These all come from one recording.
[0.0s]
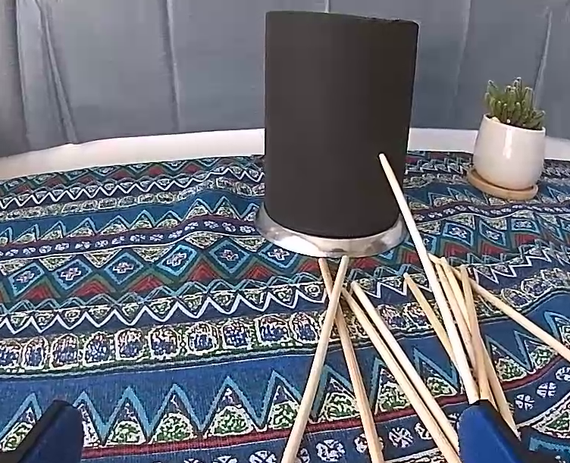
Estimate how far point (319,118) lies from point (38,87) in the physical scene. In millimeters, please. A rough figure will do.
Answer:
Best guess: 441 millimetres.
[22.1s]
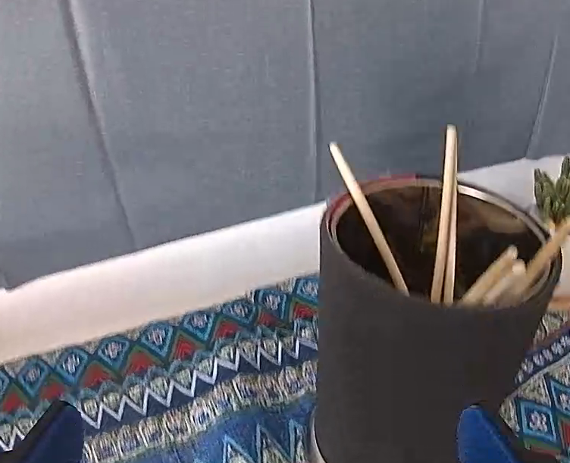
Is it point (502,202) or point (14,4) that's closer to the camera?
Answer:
Looks like point (502,202).
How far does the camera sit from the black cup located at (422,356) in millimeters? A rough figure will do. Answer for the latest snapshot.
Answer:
The black cup located at (422,356) sits about 167 millimetres away.
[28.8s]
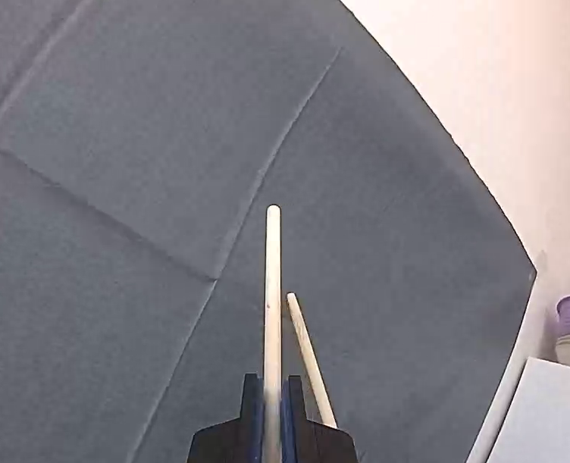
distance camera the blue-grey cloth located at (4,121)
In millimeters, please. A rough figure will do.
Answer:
I'd say 261 millimetres.
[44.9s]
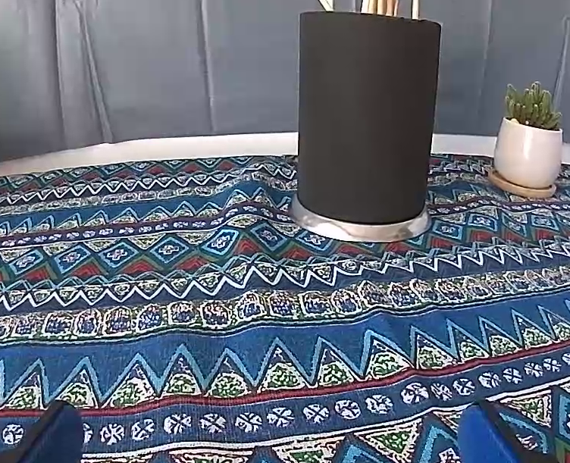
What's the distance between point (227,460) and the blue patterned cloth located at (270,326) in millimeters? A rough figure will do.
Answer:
About 89 millimetres apart.
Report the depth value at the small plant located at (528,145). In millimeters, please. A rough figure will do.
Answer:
Roughly 448 millimetres from the viewpoint.
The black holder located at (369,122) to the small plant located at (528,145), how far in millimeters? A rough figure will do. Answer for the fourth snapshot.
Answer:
My estimate is 240 millimetres.
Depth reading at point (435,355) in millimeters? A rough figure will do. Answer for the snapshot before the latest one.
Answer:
Somewhere near 580 millimetres.
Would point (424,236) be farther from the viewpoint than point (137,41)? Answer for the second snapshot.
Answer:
No.
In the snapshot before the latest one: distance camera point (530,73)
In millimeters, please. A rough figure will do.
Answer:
It's roughly 734 millimetres from the lens.
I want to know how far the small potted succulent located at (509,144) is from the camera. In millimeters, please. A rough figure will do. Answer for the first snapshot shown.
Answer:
Depth: 435 millimetres.
